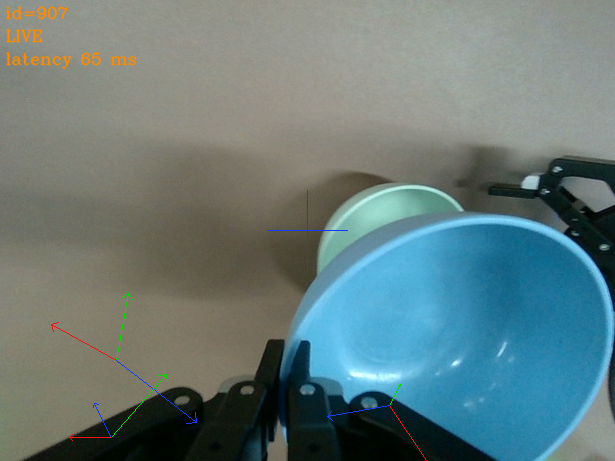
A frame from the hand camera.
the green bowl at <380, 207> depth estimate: 32.7 cm
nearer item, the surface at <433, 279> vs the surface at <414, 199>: the surface at <433, 279>
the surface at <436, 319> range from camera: 19.1 cm
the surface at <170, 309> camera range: 34.7 cm
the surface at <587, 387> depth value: 15.1 cm
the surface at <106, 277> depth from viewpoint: 32.1 cm
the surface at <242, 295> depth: 35.5 cm
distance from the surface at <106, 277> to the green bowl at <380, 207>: 24.6 cm
